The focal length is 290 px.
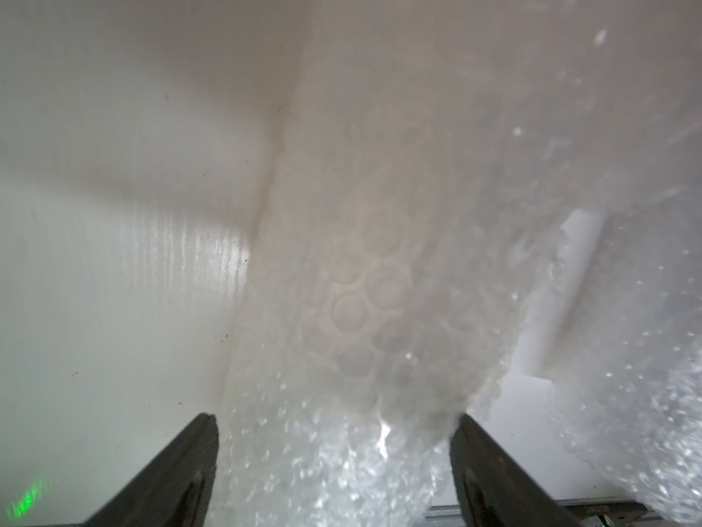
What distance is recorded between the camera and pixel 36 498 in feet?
0.614

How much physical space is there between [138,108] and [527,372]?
26.1cm

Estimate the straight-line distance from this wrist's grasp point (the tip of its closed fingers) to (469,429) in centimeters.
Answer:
4.0

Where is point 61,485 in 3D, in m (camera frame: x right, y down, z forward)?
(-0.192, 0.138, 0.185)

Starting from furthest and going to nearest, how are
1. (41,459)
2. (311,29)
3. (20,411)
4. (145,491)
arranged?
(41,459) > (20,411) > (311,29) > (145,491)

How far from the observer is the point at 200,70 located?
0.306 ft

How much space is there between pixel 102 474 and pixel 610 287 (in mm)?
341

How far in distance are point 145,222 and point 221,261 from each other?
1.26 inches

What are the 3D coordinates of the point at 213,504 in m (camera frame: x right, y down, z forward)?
(-0.084, 0.138, 0.176)

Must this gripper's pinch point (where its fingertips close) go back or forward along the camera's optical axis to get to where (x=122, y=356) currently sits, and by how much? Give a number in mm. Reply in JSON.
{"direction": "forward", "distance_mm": 47}

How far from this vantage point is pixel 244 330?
0.149m

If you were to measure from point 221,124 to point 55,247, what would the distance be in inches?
3.22

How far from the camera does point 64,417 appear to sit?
0.509ft

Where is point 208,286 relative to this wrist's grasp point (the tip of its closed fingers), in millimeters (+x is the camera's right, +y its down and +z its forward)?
(-61, -40, 38)

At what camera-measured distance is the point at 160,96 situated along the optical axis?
94 millimetres

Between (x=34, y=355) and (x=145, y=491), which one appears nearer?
(x=145, y=491)

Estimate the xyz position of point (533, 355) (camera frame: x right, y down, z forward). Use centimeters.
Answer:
(12.3, 5.8, 20.7)

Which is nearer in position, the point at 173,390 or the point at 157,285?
the point at 157,285

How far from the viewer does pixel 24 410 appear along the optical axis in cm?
14.7

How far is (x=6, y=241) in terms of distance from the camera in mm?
105

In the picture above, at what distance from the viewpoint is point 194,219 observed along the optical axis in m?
0.117

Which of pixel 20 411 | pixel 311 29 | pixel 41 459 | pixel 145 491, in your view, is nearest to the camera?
pixel 145 491

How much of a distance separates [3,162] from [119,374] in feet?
0.337

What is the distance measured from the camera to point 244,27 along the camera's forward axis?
9.1 centimetres

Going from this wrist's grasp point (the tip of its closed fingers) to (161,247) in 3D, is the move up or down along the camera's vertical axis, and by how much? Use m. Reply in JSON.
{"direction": "up", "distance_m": 0.056}

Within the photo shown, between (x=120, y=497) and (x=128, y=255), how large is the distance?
0.088 meters

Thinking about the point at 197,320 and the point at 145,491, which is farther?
the point at 197,320
